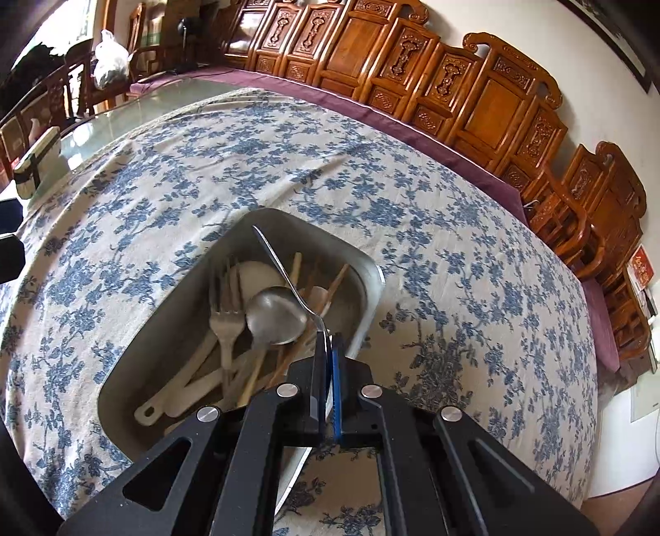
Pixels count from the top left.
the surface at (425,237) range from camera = 317 mm
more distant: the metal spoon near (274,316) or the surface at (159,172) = The surface at (159,172)
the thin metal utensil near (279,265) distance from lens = 210 mm
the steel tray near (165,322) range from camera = 143 mm
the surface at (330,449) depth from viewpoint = 158 mm
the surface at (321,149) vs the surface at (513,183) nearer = The surface at (321,149)
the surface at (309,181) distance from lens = 321 mm
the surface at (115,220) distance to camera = 214 mm
